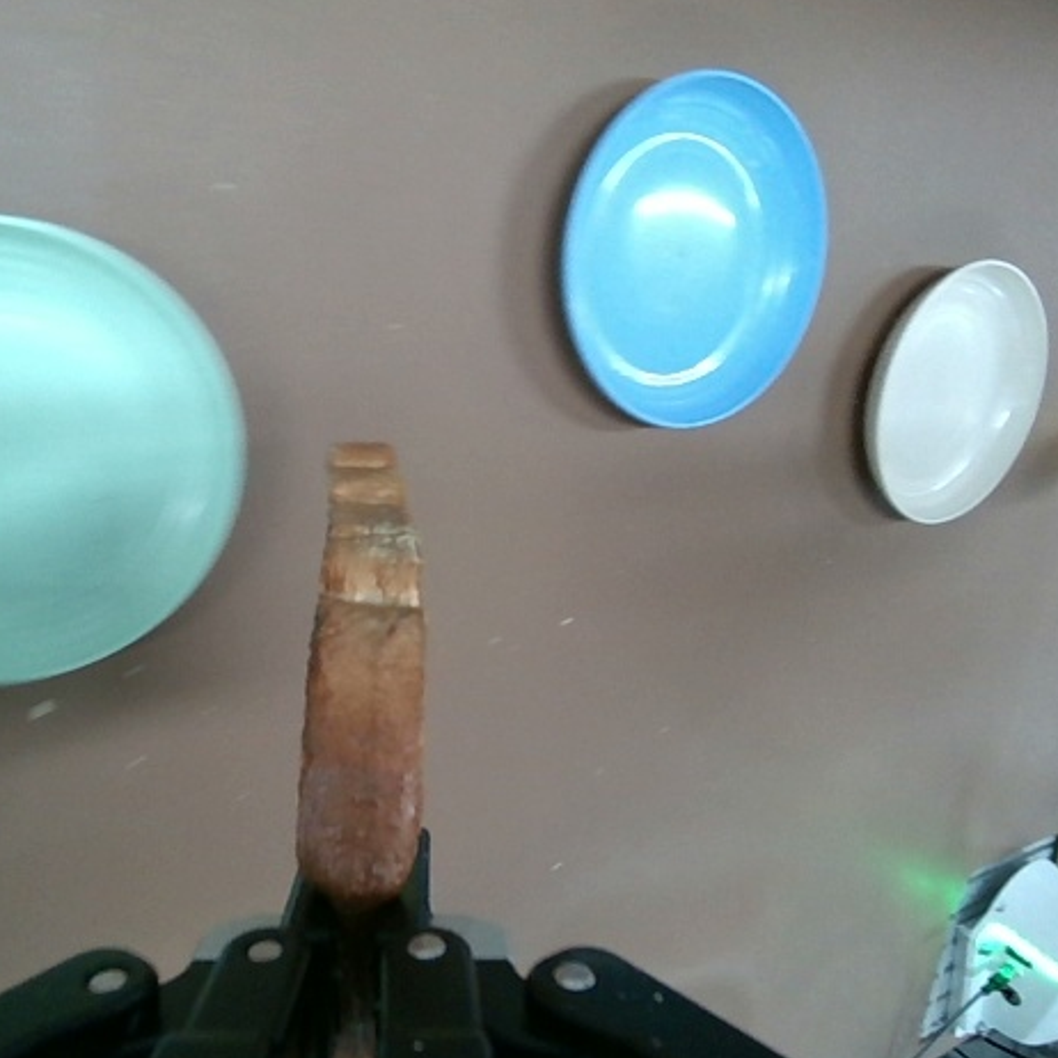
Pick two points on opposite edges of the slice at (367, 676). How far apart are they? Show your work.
Actual span ≈ 1.7 cm
Edges: (308, 673), (425, 679)
Apparent span = √((425 - 308)² + (679 - 673)²) = 117 px
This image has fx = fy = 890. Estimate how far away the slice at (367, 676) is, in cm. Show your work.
Depth = focal length × actual span / apparent span = 890 × 1.7 / 117 = 12.9 cm
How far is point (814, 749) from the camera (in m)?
0.754
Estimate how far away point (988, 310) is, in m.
0.684
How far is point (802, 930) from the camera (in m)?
0.832
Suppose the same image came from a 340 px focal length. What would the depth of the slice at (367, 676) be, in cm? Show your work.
Depth = focal length × actual span / apparent span = 340 × 1.7 / 117 = 4.9 cm
